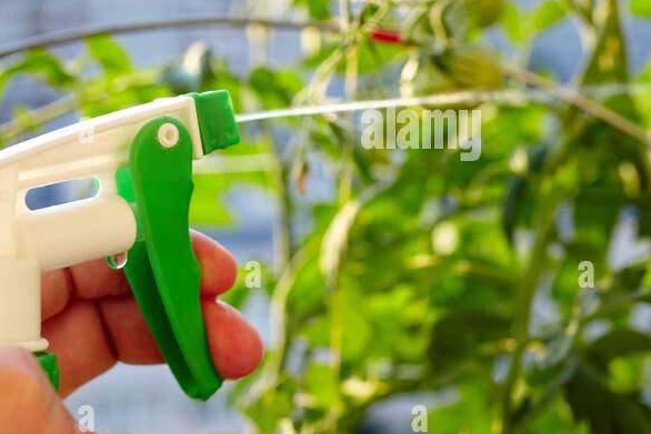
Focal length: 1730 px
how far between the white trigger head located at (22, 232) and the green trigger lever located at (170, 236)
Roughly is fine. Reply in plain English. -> Estimated: 2 in.
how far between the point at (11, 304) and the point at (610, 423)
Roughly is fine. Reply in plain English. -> About 11 in.
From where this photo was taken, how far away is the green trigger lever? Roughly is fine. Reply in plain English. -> About 21 in.
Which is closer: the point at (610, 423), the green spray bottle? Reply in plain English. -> The green spray bottle is closer to the camera.
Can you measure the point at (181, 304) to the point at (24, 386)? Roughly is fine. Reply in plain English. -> Straight line: 3 in.
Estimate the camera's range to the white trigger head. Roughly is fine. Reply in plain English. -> Roughly 20 in from the viewpoint.
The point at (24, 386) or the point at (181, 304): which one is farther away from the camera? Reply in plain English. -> I think the point at (181, 304).
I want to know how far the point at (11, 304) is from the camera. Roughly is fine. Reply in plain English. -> It's about 19 in away.
